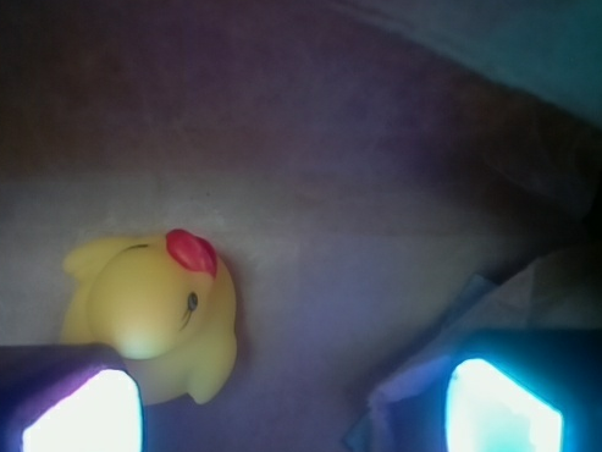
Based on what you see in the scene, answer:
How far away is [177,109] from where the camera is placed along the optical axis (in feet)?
0.289

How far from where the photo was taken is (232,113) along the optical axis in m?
0.089

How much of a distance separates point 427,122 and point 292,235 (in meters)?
0.040

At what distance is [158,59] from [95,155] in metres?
0.026

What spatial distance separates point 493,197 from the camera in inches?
3.63

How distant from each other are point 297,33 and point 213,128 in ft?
0.096

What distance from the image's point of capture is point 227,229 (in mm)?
87

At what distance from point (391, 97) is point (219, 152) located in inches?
1.61

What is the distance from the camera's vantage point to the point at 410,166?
0.300 feet

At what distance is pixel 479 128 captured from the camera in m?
0.094

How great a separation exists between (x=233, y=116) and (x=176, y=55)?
0.76 inches

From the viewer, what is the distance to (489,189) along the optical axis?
9.2cm

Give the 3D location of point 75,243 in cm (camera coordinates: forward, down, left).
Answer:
(8.3, 0.4, 4.9)

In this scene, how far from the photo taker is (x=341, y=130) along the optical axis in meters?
0.091

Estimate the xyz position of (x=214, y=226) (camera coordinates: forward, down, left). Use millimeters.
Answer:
(87, 0, 19)

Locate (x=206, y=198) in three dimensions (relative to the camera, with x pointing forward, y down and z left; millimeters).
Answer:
(87, -6, 20)

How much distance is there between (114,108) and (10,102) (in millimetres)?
24

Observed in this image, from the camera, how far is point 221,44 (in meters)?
0.090
